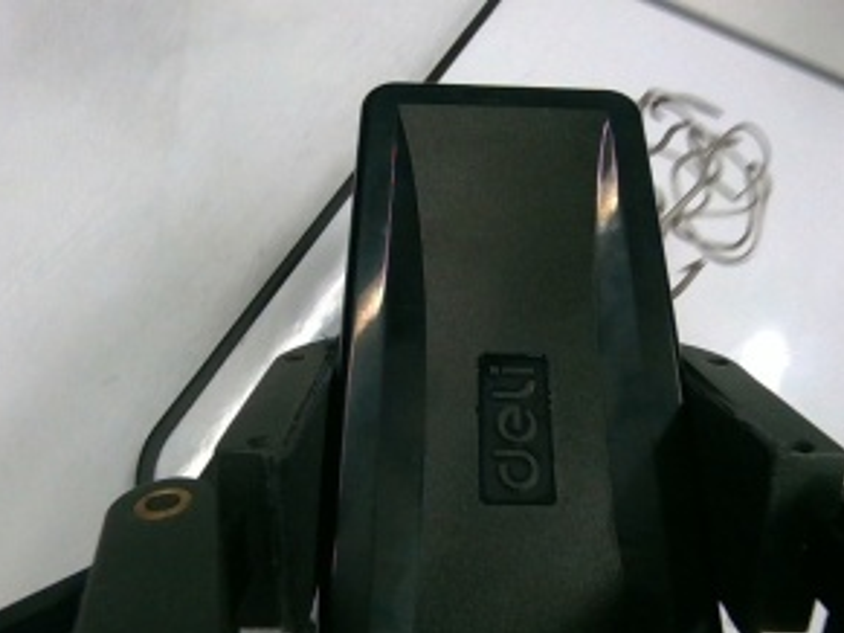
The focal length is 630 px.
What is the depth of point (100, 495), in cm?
12.2
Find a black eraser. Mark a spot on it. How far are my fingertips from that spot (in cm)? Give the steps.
Where the fingertips would meet: at (501, 384), depth ≈ 11.2 cm
Black eraser: at (511, 378), depth ≈ 7.8 cm
Ahead = object depth − fingertip depth = 7.8 − 11.2 = -3.4 cm
Right of the fingertips ≈ -0.2 cm
Down from the fingertips ≈ -0.3 cm
Total distance = √(ahead² + right² + down²) = √((-3.4)² + (-0.2)² + (-0.3)²) = 3.4 cm
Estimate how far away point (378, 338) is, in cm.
8.0
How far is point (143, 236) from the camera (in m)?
0.148
